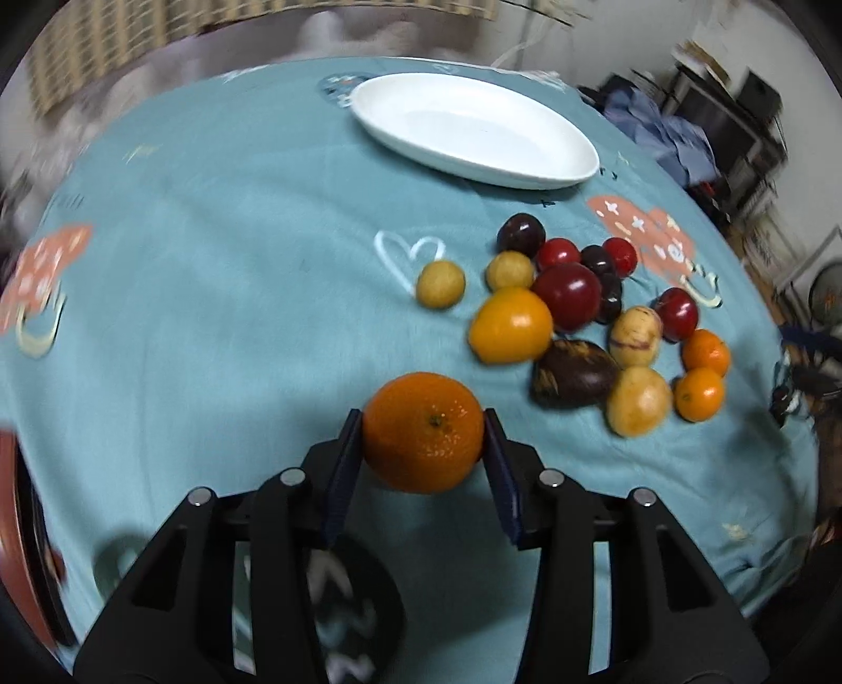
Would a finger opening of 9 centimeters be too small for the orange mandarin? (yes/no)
no
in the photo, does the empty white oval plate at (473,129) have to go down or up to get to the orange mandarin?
down
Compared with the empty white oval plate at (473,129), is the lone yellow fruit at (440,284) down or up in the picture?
down
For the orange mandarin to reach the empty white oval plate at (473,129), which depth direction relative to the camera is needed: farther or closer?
farther
